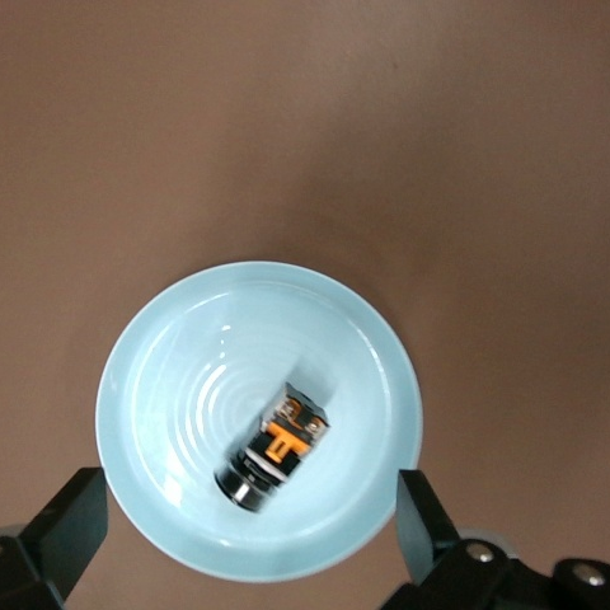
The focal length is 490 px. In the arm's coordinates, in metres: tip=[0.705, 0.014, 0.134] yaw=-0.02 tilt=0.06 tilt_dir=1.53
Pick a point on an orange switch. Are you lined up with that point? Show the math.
Orange switch: at (273, 453)
Going straight down, the gripper lands at: (264, 419)
Gap right in the picture ~ 0.005 m
Gap up in the picture ~ -0.017 m
Picture right, in the arm's axes = (cos(yaw), sin(yaw)) = (cos(-0.02), sin(-0.02)) = (1.000, -0.020)
Picture up, in the arm's axes = (-sin(yaw), cos(yaw)) = (0.020, 1.000)
Move = gap right * picture right + gap up * picture up = 0.005 * (1.000, -0.020) + (-0.017) * (0.020, 1.000) = (0.005, -0.017) m
Goal = tip + move = (0.705, 0.014) + (0.005, -0.017) = (0.710, -0.003) m
Length of the move = sqrt(0.005**2 + (-0.017)**2) = 0.018 m
Lined up (within 0.02 m)? 0.018 < 0.02, so yes
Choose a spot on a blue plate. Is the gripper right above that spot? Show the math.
Blue plate: at (146, 383)
Going straight down, the gripper lands at: (264, 419)
Gap right in the picture ~ -0.069 m
Gap up in the picture ~ 0.017 m
Picture right, in the arm's axes = (cos(yaw), sin(yaw)) = (cos(-0.02), sin(-0.02)) = (1.000, -0.020)
Picture up, in the arm's axes = (-sin(yaw), cos(yaw)) = (0.020, 1.000)
Move = gap right * picture right + gap up * picture up = -0.069 * (1.000, -0.020) + 0.017 * (0.020, 1.000) = (-0.069, 0.018) m
Goal = tip + move = (0.705, 0.014) + (-0.069, 0.018) = (0.636, 0.032) m
Length of the move = sqrt((-0.069)**2 + 0.018**2) = 0.071 m
Lined up (within 0.02 m)? 0.071 >= 0.02, so no
